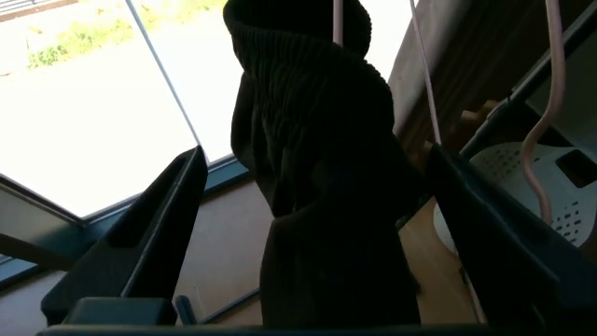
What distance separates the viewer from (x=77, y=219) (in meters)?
1.099

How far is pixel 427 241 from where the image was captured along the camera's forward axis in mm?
1165

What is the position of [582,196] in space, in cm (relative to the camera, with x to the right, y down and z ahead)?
(91.1, 8.8, 95.6)

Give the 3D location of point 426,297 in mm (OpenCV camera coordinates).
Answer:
(463, 456, 1068)

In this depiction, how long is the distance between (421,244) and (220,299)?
2.499ft

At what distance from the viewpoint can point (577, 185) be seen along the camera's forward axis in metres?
0.957

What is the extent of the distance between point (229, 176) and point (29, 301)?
0.779m

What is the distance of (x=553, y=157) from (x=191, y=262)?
1.284 m

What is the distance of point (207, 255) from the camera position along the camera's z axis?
1.099 meters

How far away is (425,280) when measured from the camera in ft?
3.588

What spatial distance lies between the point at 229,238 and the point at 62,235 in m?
0.542

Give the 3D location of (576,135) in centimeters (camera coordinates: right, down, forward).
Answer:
(118.6, -13.9, 126.9)

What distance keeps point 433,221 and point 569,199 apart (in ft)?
1.403

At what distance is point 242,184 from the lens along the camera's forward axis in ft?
4.116

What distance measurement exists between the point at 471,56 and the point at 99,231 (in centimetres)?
137.8

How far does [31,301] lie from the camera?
1.007m

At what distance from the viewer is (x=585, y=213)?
94.5cm

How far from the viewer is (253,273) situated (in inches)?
42.11
